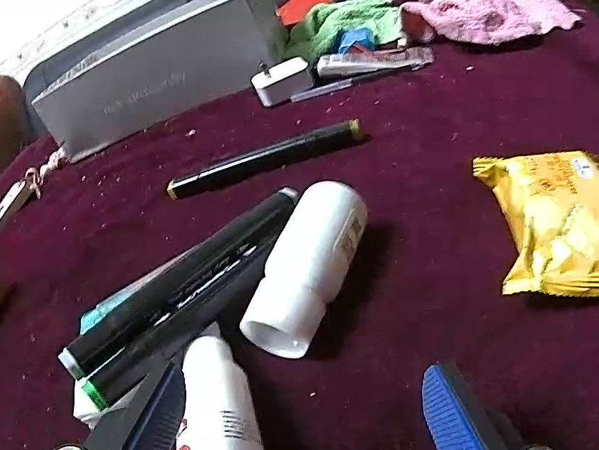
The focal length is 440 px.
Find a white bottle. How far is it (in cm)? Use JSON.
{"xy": [309, 260], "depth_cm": 18.0}
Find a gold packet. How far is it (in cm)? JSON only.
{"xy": [576, 241], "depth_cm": 14.4}
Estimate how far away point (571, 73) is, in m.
0.26
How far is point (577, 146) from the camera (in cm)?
20.8
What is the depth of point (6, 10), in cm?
135.2
